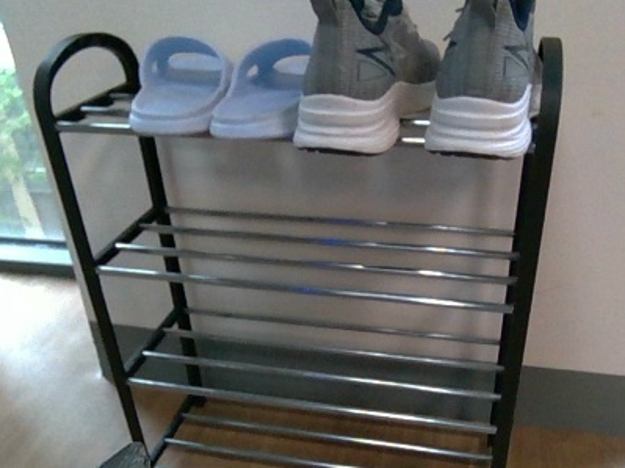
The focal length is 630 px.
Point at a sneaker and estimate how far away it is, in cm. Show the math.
Position in the image: (480, 111)
Endpoints: (440, 66), (533, 72)
Apparent size = sqrt((533 - 440)^2 + (72 - 66)^2) = 93 px
True size: about 7.3 cm
Distance from the camera = focal length * true size / apparent size = 630 * 7.3 / 93 = 49.5 cm
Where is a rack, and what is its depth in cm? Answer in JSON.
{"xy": [436, 459], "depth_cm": 92.4}
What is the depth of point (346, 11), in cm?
49.5
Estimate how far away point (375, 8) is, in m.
0.540
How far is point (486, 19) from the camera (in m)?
0.474
